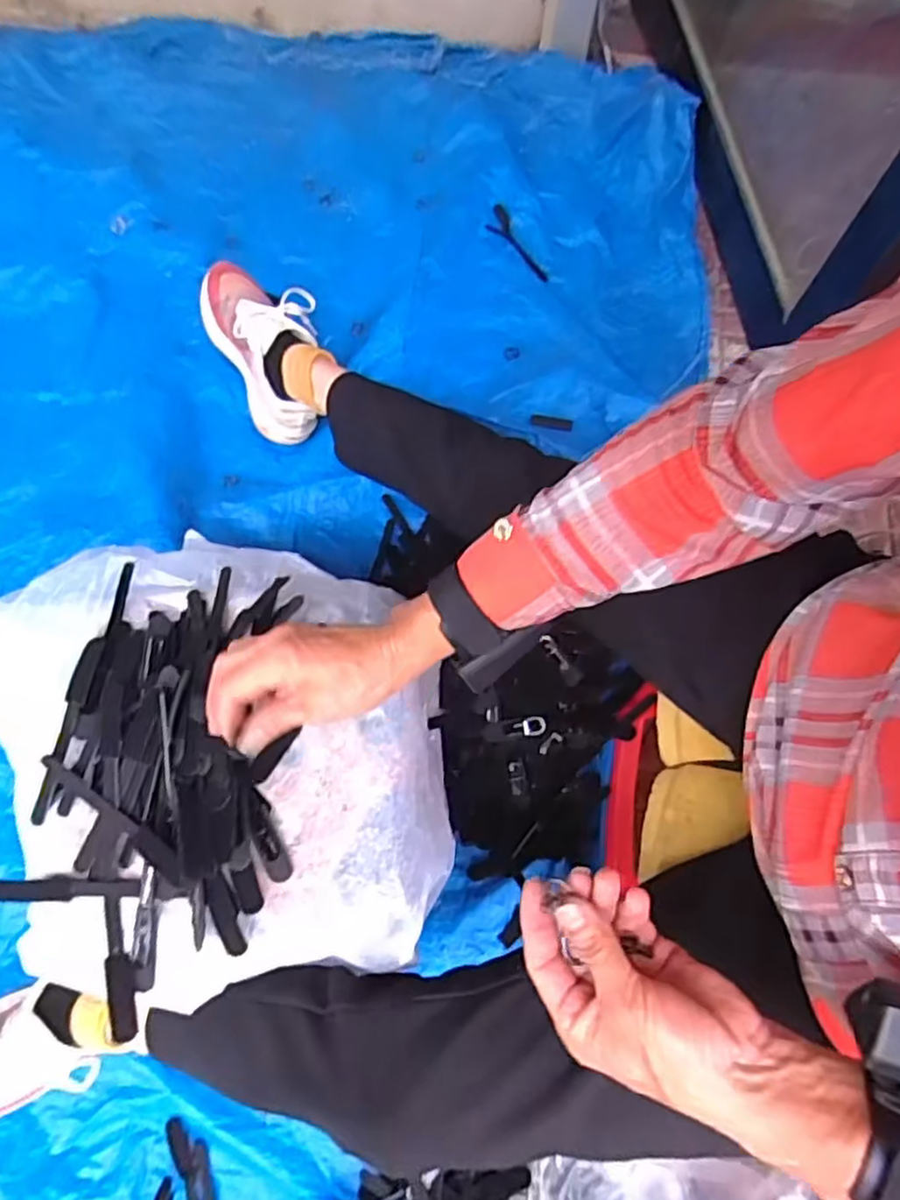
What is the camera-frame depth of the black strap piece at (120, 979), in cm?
48.4
